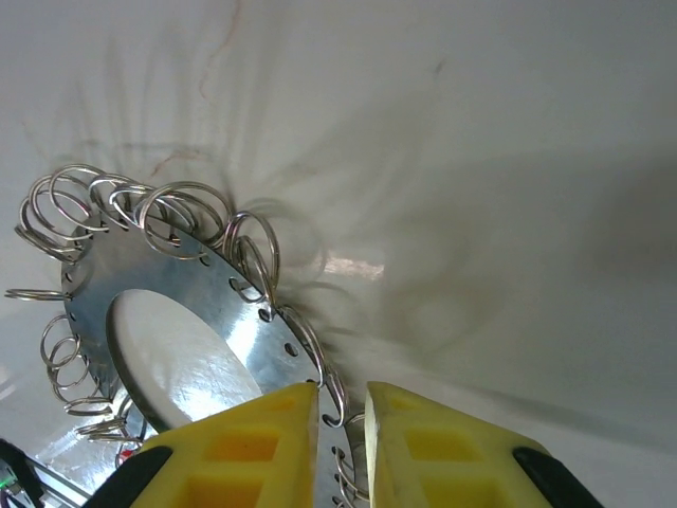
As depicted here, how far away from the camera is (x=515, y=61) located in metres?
0.065

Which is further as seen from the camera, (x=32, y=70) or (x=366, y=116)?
(x=32, y=70)

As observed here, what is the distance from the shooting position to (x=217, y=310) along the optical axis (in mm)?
120

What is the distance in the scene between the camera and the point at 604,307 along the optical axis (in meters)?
0.074

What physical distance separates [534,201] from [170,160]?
9.0 cm

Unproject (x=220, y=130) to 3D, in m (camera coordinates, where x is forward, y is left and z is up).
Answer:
(0.100, 0.028, 0.030)

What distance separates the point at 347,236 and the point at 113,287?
0.323ft

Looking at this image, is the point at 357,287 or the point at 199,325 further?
the point at 199,325

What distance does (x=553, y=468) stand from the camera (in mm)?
58

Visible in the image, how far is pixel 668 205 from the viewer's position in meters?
0.064

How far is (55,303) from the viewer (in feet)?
0.610

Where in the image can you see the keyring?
[227, 302]

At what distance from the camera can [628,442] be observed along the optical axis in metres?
0.083

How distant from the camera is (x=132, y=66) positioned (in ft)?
0.343

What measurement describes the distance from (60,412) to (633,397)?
0.289 metres

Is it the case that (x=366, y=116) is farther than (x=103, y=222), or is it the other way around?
(x=103, y=222)

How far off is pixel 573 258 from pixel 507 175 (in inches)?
0.75

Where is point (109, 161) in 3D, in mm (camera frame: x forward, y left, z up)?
(125, 69, 28)
